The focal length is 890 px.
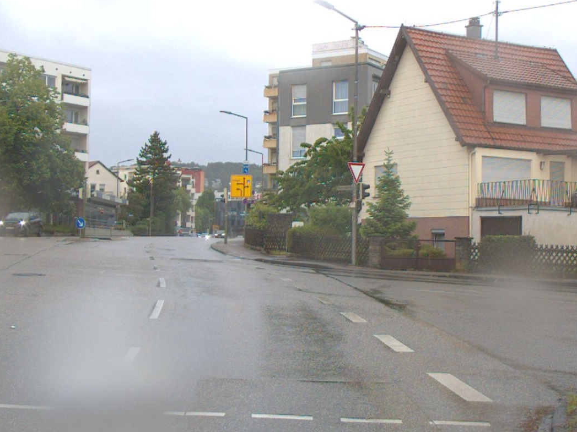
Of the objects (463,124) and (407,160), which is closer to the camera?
(463,124)

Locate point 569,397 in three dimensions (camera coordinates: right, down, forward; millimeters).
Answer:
(2574, 1586, 8088)

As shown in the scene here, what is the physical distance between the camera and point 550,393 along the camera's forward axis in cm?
827

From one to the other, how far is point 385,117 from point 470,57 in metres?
4.27

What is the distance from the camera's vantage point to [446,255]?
104 feet

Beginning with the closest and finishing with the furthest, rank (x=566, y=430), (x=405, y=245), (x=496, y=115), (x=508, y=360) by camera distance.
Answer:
(x=566, y=430), (x=508, y=360), (x=405, y=245), (x=496, y=115)

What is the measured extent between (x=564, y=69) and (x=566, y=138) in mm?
4895

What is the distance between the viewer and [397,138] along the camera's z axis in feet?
121

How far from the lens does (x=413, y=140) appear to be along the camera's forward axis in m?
35.8

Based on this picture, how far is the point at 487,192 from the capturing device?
108 ft

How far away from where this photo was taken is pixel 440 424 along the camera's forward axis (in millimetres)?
6984

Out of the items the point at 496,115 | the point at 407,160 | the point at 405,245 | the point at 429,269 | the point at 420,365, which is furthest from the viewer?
the point at 407,160

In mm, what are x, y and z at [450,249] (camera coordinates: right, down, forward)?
(6134, 1208, 33604)

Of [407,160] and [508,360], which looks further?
[407,160]

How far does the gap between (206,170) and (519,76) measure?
3107 cm

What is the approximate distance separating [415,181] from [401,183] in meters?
3.37

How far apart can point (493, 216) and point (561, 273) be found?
5.61 meters

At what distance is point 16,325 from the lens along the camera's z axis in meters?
12.2

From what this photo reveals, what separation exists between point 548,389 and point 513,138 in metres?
26.3

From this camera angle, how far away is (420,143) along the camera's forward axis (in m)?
35.4

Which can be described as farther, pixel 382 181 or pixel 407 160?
pixel 407 160

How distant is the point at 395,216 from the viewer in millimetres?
32047

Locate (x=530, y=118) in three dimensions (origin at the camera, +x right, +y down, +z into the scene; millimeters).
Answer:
(9470, -3646, 34688)
